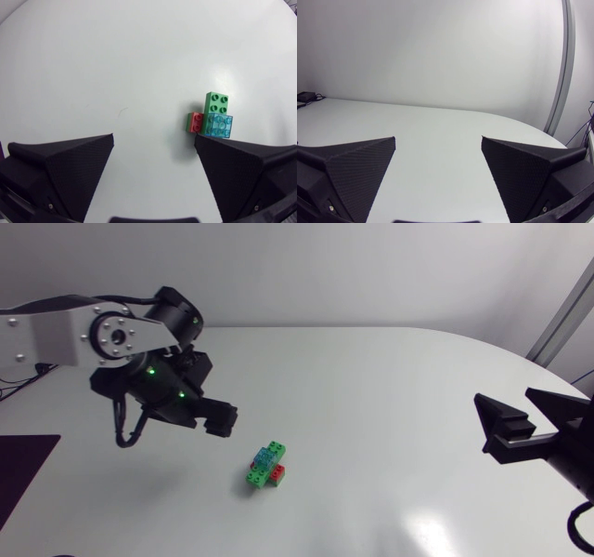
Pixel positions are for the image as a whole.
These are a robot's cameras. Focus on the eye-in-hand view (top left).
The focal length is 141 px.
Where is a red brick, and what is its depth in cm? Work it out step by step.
Location: (195, 121)
Opposite edges: (193, 132), (196, 112)
Span in the image = √((196 − 193)² + (132 − 112)²) = 20 px
Actual span ≈ 3.2 cm
Distance = focal length × actual span / span in the image = 141 × 3.2 / 20 = 22.6 cm
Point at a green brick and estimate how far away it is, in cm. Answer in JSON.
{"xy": [218, 101], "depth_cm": 18.9}
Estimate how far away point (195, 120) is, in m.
0.210
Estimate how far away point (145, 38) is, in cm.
25.4
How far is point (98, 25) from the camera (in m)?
0.256
